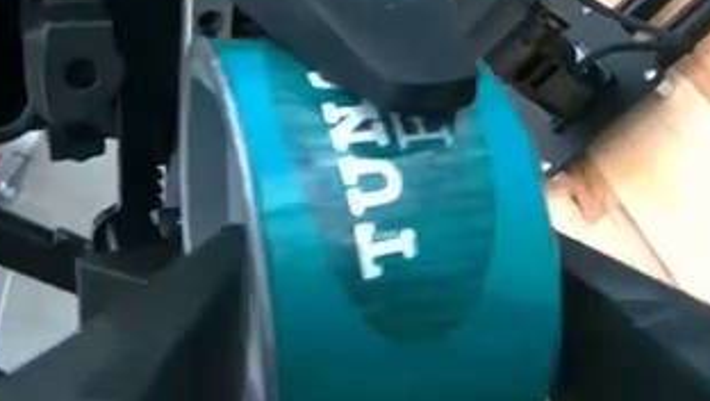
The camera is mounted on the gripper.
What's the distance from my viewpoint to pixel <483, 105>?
90 millimeters

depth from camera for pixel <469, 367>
86 millimeters

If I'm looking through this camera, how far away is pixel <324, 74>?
89 millimeters

